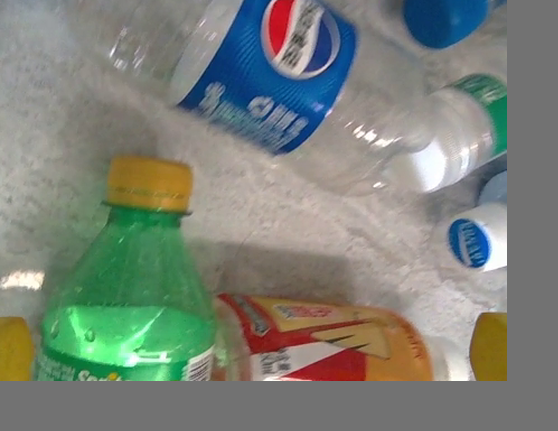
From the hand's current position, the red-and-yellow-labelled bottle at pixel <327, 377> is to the right.
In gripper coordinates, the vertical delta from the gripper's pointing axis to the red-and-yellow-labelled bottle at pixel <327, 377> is 2.5 inches down.
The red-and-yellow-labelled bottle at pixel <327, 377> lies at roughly 6.2 inches from the camera.
